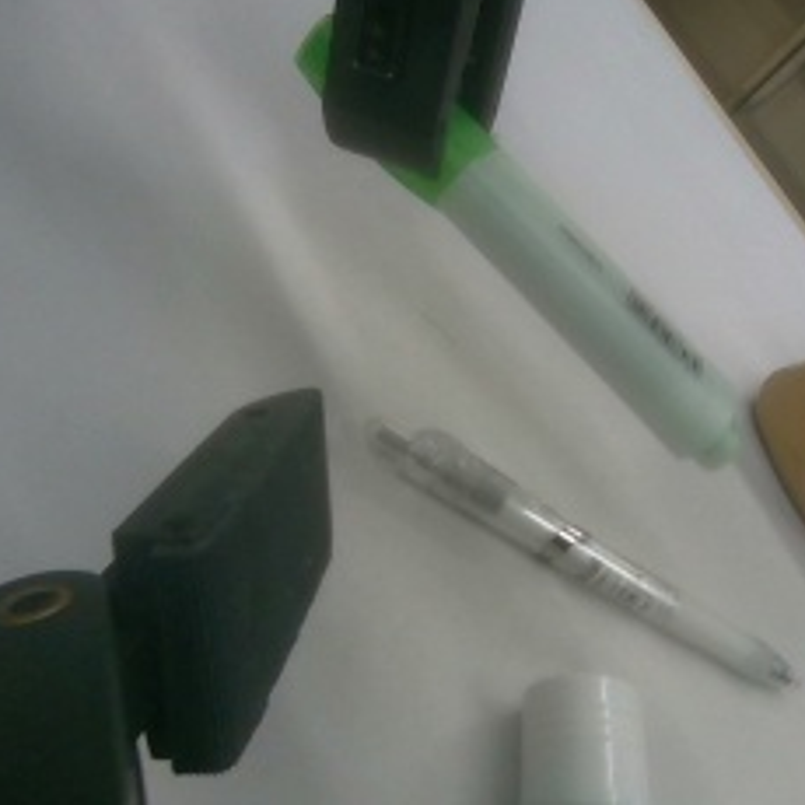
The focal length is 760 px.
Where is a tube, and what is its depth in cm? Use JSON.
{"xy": [579, 736], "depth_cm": 14.9}
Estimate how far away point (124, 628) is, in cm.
6.4
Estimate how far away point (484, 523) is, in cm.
19.4
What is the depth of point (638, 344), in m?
0.161
